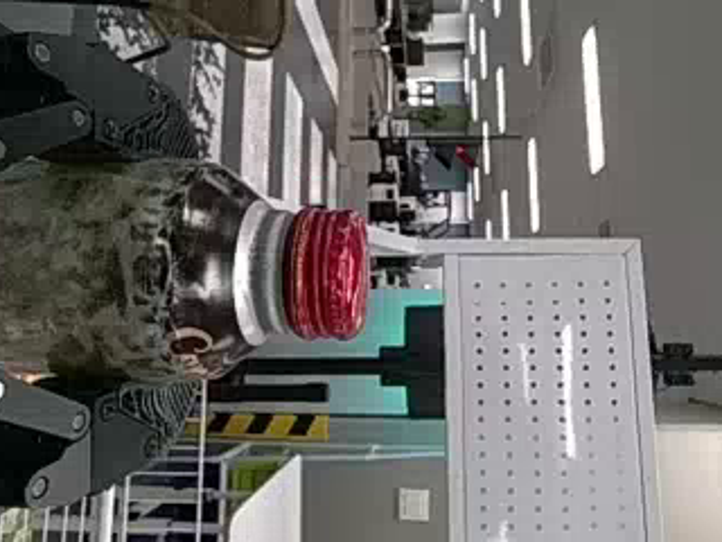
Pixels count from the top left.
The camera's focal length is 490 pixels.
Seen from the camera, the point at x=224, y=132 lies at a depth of three hundred fourteen centimetres.
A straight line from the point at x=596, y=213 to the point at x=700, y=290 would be one hundred sixty-three centimetres long.
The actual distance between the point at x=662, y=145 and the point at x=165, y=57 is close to three hundred one centimetres.
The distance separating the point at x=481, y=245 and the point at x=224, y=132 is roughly two hundred ninety-six centimetres.
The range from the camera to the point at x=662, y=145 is three hundred nine centimetres.
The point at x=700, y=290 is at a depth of two hundred sixty-one centimetres.
